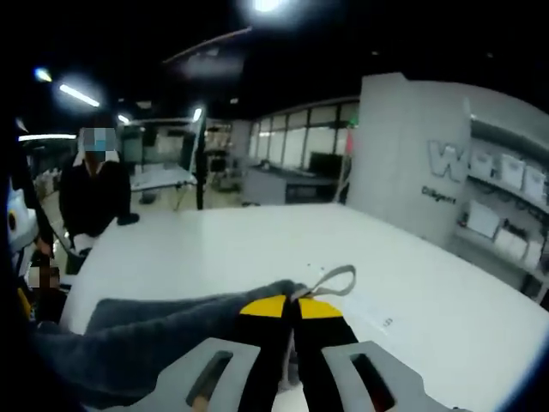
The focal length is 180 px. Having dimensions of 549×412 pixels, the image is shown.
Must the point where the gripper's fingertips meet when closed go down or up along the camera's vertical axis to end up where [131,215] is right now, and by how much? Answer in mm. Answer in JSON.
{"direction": "up", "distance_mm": 48}

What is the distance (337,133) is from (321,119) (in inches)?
25.69

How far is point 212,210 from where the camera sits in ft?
2.359

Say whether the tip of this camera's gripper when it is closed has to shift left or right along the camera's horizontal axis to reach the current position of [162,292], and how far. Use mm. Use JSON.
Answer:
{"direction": "left", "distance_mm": 241}

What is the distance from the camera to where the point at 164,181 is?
0.597m

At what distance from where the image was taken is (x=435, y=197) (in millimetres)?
1686

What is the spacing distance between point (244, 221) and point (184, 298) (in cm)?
40.8

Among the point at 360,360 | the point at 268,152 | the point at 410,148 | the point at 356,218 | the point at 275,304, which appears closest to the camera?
the point at 360,360

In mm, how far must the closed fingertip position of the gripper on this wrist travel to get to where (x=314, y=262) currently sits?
331

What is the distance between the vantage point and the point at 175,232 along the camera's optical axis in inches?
19.21

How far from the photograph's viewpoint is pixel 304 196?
2497 millimetres

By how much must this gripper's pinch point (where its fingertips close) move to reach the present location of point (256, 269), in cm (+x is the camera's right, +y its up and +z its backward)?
(-7.6, -6.8, -26.2)

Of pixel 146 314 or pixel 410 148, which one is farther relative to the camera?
pixel 410 148

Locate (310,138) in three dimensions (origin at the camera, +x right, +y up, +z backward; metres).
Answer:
(0.592, 1.799, -4.057)

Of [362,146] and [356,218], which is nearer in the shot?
[356,218]

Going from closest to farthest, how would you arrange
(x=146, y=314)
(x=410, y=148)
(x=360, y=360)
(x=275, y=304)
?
(x=360, y=360) < (x=275, y=304) < (x=146, y=314) < (x=410, y=148)

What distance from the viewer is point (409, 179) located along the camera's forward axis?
6.430ft

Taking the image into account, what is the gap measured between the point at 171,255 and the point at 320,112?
428.6 cm

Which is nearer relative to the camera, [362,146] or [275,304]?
[275,304]

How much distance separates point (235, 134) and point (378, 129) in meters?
4.306

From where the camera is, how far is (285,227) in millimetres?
648

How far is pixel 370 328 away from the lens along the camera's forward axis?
0.244 meters

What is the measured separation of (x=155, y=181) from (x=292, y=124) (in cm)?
461.5

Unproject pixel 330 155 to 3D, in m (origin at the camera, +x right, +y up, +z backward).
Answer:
(0.888, 1.161, -3.428)

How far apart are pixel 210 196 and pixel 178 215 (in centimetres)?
336.8

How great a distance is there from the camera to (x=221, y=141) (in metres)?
4.828

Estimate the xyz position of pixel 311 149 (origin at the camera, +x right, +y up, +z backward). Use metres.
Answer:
(0.606, 1.516, -4.085)
